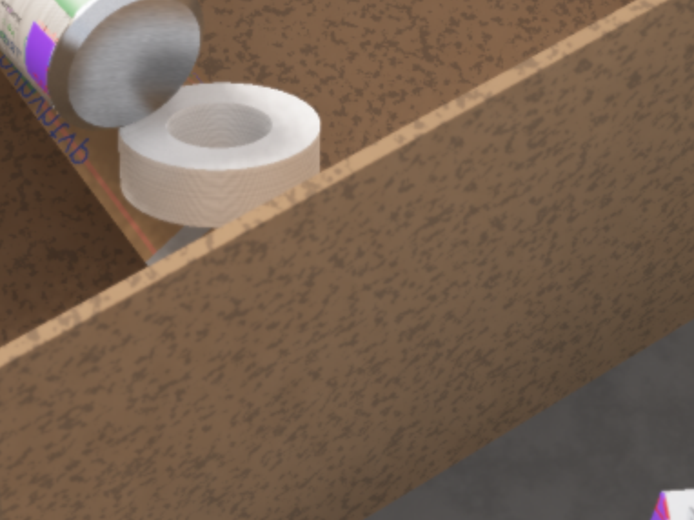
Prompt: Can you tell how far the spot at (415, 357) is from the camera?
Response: 750 mm

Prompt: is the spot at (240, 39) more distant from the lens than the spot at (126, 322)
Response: yes

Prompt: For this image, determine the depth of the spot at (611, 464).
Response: 844 mm

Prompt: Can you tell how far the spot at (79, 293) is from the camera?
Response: 863 mm

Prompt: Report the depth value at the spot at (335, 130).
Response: 906 mm

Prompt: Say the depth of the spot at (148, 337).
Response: 635 mm

